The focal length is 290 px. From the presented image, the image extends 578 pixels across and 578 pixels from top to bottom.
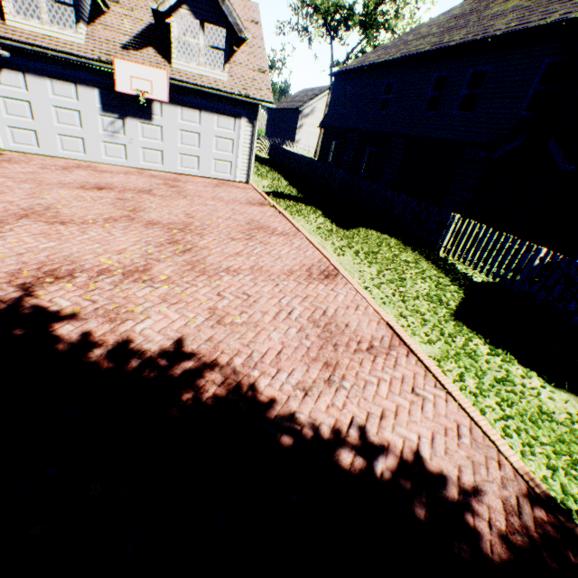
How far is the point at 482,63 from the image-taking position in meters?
11.4

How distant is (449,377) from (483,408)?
2.00 ft

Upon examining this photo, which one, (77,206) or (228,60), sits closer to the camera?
(77,206)

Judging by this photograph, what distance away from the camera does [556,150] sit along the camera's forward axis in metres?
8.59

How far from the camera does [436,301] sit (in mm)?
6949

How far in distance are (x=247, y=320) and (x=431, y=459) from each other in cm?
323

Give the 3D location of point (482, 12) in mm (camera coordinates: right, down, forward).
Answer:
(9248, -13215, 13797)

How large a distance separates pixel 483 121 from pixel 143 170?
14100 millimetres

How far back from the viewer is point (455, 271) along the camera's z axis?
28.8 feet

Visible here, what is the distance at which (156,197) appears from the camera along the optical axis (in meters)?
9.56

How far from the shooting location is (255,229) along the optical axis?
340 inches

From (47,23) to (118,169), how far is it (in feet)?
15.4

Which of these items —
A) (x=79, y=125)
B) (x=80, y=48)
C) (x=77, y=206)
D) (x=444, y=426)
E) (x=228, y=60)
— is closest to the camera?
(x=444, y=426)

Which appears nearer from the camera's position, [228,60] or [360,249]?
[360,249]

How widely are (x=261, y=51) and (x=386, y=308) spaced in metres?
14.0

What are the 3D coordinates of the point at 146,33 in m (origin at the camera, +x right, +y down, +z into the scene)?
(-5.63, -10.10, 11.45)

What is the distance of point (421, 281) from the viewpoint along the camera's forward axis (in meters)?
7.64

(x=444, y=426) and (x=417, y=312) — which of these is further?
(x=417, y=312)

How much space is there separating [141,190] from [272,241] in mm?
5366

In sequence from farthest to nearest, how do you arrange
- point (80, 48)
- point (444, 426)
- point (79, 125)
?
point (79, 125)
point (80, 48)
point (444, 426)

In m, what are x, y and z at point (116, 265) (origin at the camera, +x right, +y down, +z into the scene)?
(-3.28, -0.44, 5.52)

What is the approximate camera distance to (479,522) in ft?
10.1

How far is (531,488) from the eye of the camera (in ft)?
11.5
